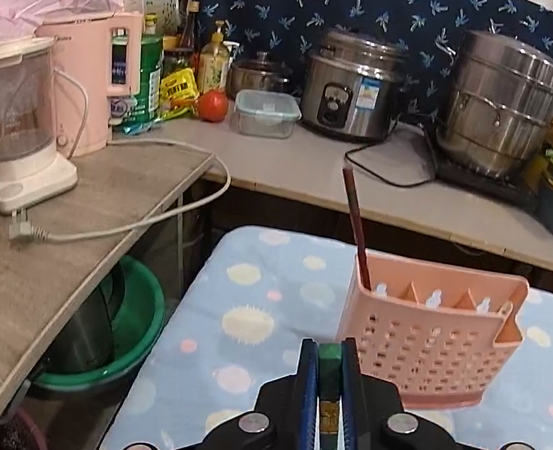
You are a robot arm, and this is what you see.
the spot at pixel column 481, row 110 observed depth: 70.6 centimeters.
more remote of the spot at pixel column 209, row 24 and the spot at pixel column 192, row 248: The spot at pixel column 209, row 24.
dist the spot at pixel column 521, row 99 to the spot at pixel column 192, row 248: 80.0 centimeters.
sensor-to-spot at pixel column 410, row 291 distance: 34.6 centimeters.
